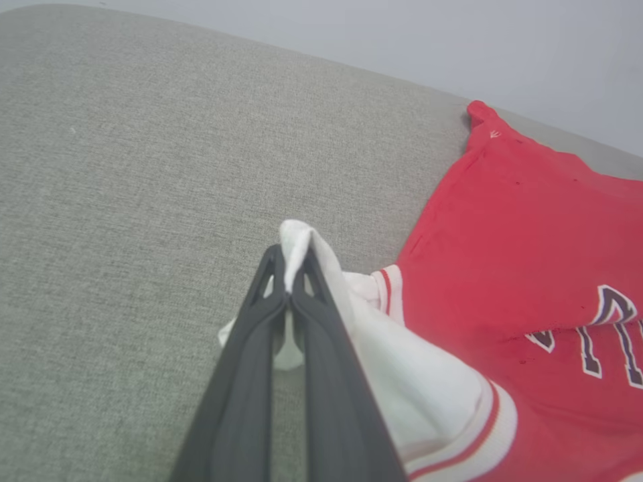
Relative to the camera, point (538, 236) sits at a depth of 251 mm.
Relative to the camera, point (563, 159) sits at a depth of 343 mm.
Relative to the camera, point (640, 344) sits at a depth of 215 mm.
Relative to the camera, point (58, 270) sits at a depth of 144 mm.
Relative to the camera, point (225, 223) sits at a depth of 182 mm.
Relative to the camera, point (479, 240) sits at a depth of 234 mm.
